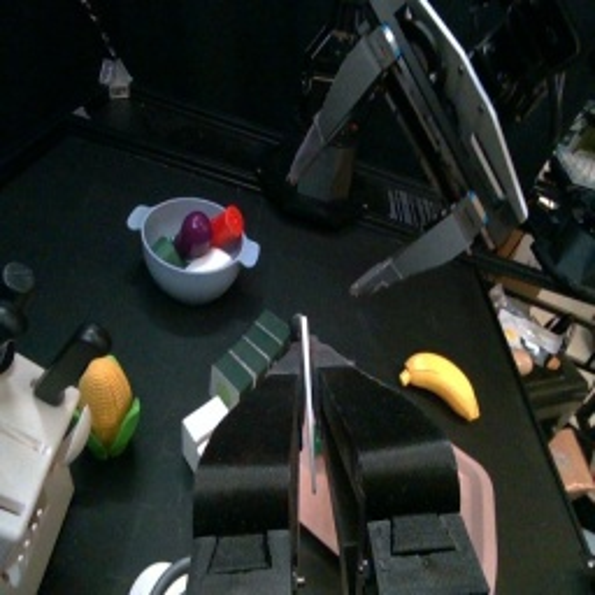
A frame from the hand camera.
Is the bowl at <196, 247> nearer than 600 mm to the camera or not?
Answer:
yes
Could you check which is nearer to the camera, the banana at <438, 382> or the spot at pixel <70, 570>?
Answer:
the spot at pixel <70, 570>
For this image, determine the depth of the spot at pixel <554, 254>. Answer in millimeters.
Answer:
692 mm
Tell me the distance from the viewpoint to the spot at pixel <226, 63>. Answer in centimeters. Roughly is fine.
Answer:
76 cm
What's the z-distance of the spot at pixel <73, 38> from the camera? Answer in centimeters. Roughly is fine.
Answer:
62 cm
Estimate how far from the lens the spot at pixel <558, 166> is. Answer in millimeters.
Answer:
887 mm
